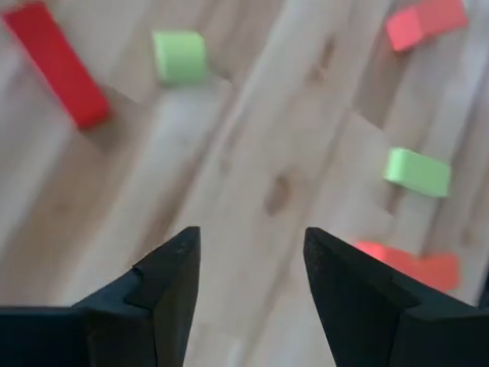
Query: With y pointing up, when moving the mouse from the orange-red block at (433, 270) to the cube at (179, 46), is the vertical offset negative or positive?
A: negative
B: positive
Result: B: positive
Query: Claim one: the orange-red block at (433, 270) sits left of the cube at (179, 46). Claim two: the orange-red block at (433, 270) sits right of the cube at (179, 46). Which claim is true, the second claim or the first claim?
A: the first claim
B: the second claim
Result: B: the second claim
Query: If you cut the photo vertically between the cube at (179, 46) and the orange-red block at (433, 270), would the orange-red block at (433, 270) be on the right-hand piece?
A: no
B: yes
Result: B: yes
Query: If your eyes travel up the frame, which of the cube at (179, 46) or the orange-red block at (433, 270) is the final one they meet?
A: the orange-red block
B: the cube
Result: B: the cube
